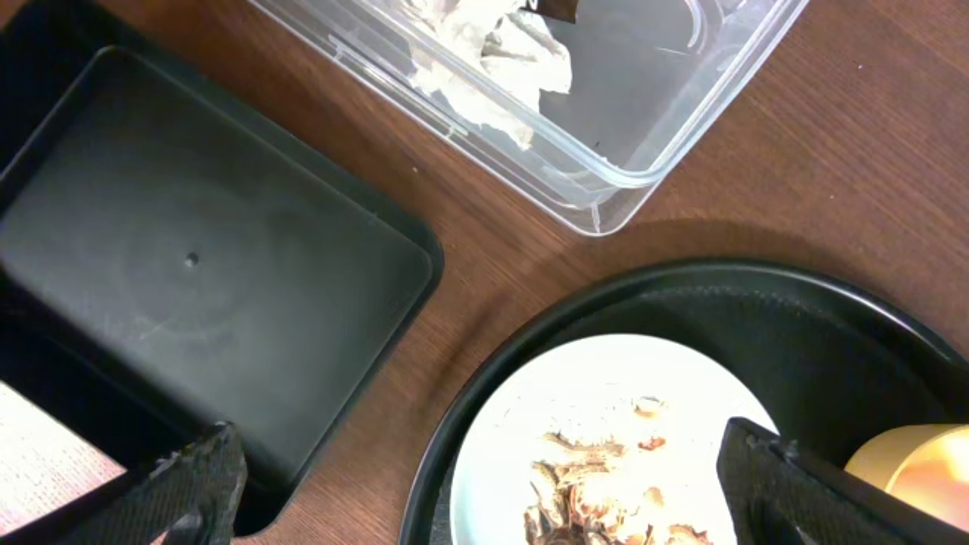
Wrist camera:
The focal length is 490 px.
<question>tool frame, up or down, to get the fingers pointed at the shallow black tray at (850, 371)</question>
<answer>down</answer>
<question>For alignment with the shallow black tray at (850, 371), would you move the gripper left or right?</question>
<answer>right</answer>
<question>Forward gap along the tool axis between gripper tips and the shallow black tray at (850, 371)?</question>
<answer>0.165 m</answer>
